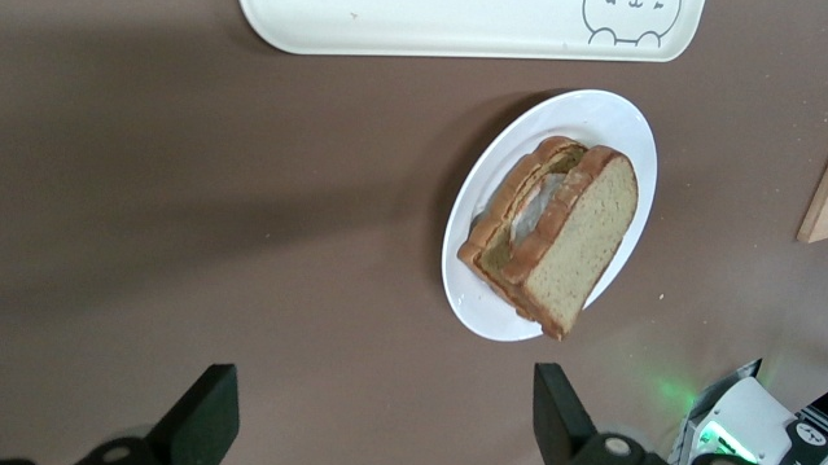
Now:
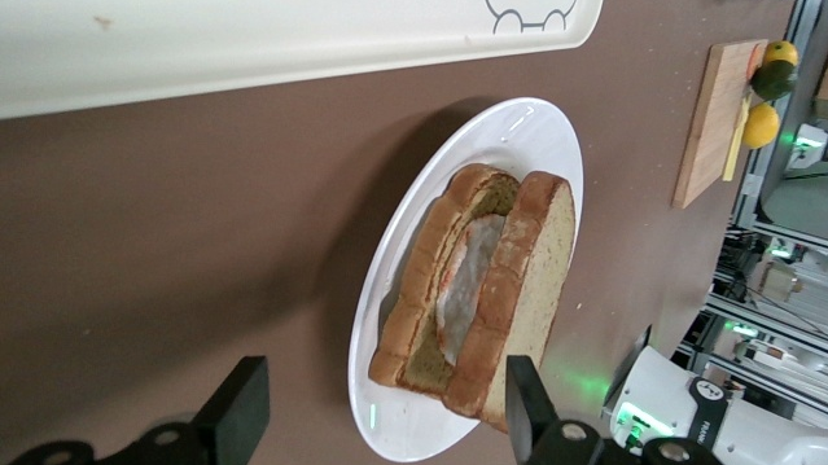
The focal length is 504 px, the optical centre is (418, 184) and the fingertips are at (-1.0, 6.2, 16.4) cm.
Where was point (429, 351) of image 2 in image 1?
[501, 254]
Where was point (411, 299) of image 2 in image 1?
[495, 215]
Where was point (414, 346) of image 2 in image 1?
[490, 243]
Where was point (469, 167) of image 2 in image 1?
[556, 137]
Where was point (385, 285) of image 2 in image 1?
[479, 204]
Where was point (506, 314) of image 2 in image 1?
[553, 230]
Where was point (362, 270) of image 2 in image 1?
[459, 185]
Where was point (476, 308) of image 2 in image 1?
[535, 225]
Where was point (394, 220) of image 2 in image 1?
[487, 151]
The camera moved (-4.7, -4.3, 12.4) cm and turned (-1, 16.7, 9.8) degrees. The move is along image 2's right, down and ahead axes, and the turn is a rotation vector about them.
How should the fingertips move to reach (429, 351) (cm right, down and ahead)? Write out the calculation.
In image 1: (501, 254)
Lens distortion: small
Corrected for the turn = (501, 254) rotated by (1, -16.7, -9.8) degrees = (364, 242)
Shift in y = 242 - 351 = -109 px
Pixels from centre = 242 - 184 = 58 px
Depth = (focal length * move down - pixels from centre * move ahead) / shift = (504 * (-4.3) - 58 * 12.4) / (-109) = (-2167.2 - 719.2) / (-109) = -2886.4 / (-109) = 26.5 cm
Right of the camera = (x - centre x) * depth / focal length = (429 - 418) * 26.5 / 504 = 0.6 cm
Down from the camera = (y - centre y) * depth / focal length = (351 - 184) * 26.5 / 504 = 8.8 cm
From the fingertips = (right, down, depth) - fingertips = (0.6, 8.8, 26.5) - (-1.0, 6.2, 16.4) = (1.6, 2.6, 10.1) cm
Would closing now pinch that exact spot? no
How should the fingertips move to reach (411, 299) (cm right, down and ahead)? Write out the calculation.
In image 1: (495, 215)
Lens distortion: small
Corrected for the turn = (495, 215) rotated by (1, -16.7, -9.8) degrees = (351, 205)
Shift in y = 205 - 299 = -94 px
Pixels from centre = 205 - 184 = 21 px
Depth = (focal length * move down - pixels from centre * move ahead) / shift = (504 * (-4.3) - 21 * 12.4) / (-94) = (-2167.2 - 260.4) / (-94) = -2427.6 / (-94) = 25.8 cm
Right of the camera = (x - centre x) * depth / focal length = (411 - 418) * 25.8 / 504 = -0.4 cm
Down from the camera = (y - centre y) * depth / focal length = (299 - 184) * 25.8 / 504 = 5.9 cm
From the fingertips = (right, down, depth) - fingertips = (-0.4, 5.9, 25.8) - (-1.0, 6.2, 16.4) = (0.6, -0.3, 9.4) cm
Would closing now pinch that exact spot? no
